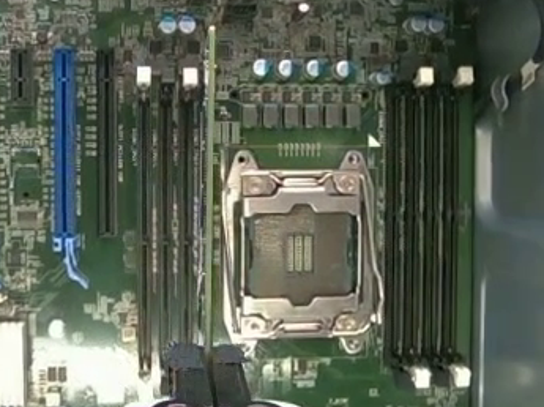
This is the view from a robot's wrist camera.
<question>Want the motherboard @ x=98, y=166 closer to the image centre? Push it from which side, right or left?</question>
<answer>left</answer>
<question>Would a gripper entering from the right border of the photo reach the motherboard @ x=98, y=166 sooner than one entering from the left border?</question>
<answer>no</answer>
